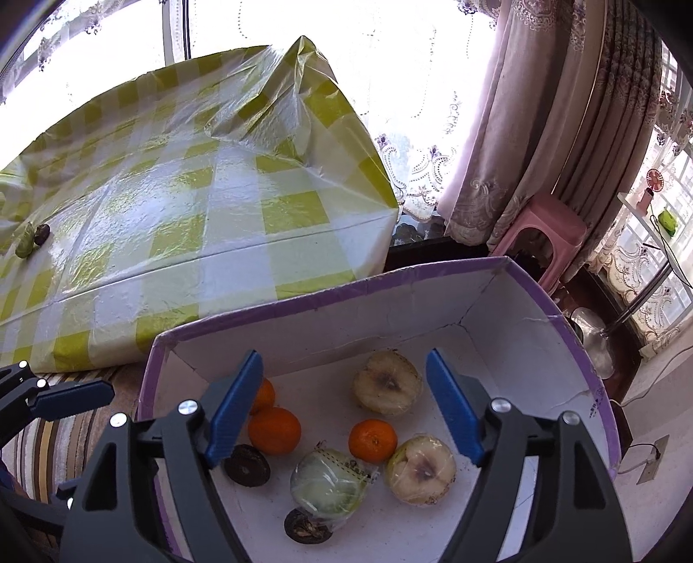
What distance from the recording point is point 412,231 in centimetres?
113.7

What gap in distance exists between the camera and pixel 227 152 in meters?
0.318

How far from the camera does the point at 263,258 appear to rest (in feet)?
0.643

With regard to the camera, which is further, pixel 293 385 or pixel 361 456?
pixel 293 385

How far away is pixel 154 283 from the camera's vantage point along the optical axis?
0.174 metres

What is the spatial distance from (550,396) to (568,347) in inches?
2.13

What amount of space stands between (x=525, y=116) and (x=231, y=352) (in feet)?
3.158

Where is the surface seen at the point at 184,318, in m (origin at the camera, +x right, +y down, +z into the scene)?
(-0.111, 0.023, 0.158)

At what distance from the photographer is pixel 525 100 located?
0.531 metres

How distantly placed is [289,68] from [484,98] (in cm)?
75.4

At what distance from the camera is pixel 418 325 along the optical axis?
0.266 meters

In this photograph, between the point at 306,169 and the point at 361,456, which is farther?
the point at 306,169

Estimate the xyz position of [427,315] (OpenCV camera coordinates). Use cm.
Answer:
(8.1, 2.9, 25.5)

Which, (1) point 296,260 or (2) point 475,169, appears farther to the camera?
(2) point 475,169

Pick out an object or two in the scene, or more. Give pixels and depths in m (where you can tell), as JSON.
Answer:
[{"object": "purple-rimmed white box", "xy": [597, 390]}, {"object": "stool", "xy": [554, 218], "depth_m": 0.738}, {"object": "wrapped green fruit", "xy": [327, 486], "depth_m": 0.157}, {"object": "covered table", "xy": [195, 208], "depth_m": 0.234}]

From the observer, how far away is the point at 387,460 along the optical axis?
0.608 feet

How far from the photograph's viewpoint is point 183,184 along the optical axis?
265 millimetres

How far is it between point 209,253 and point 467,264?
0.698 feet
